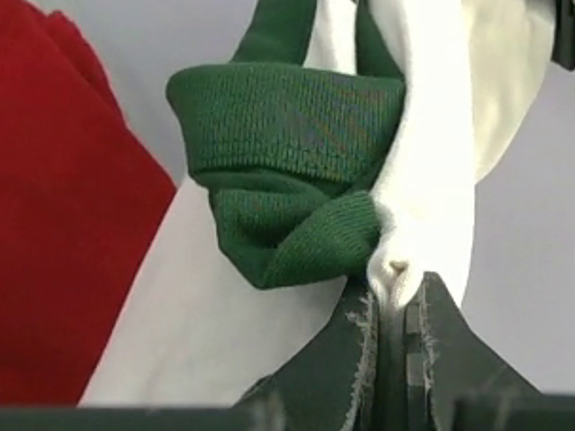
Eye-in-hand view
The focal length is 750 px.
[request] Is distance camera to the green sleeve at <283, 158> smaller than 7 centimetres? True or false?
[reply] false
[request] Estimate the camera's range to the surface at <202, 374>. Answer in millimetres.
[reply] 179 millimetres.
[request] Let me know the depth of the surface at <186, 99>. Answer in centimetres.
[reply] Its depth is about 17.1 centimetres.
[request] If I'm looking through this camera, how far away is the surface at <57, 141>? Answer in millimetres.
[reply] Roughly 369 millimetres from the viewpoint.
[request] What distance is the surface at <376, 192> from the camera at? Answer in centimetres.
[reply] Looks like 14.9 centimetres.
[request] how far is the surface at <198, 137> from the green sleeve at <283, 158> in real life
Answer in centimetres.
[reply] Estimated: 2.1 centimetres.
